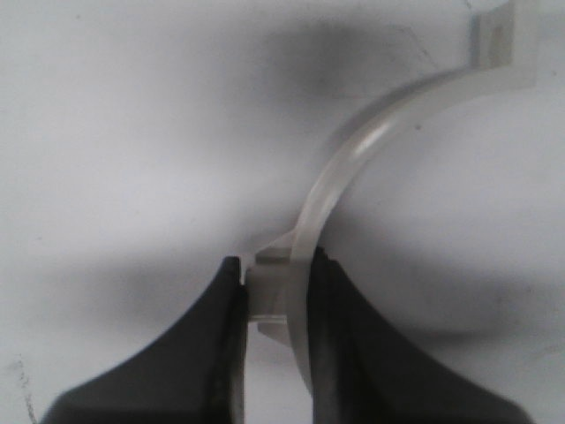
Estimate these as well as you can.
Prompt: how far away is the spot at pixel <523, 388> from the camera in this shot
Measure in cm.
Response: The spot at pixel <523, 388> sits about 14.9 centimeters away.

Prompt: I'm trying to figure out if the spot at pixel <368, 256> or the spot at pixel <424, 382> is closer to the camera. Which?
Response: The spot at pixel <424, 382> is in front.

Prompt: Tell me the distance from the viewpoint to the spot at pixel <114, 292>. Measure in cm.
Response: It's 13.9 centimeters away.

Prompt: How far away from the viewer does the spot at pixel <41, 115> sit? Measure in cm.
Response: The spot at pixel <41, 115> sits about 12.8 centimeters away.

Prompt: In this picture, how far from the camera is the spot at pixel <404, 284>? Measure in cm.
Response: Looks like 14.1 centimeters.

